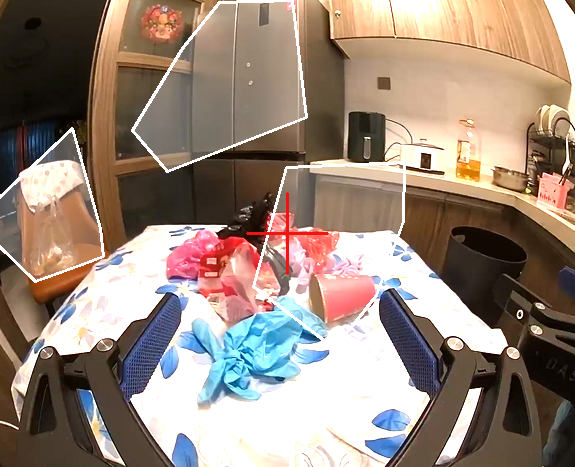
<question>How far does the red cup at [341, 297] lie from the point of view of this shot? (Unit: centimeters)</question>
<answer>30.9 cm.</answer>
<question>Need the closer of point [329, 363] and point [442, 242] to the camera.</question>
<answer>Point [329, 363].</answer>
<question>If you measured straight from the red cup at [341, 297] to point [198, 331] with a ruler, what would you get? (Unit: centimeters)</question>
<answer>19.0 cm.</answer>
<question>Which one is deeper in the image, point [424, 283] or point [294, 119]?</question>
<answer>Point [294, 119].</answer>
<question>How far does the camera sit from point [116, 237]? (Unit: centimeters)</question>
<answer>103.2 cm.</answer>
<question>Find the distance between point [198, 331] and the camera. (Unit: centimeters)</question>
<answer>27.0 cm.</answer>
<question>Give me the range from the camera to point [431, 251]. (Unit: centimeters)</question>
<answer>95.9 cm.</answer>
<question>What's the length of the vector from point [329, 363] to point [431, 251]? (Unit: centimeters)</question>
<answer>92.2 cm.</answer>
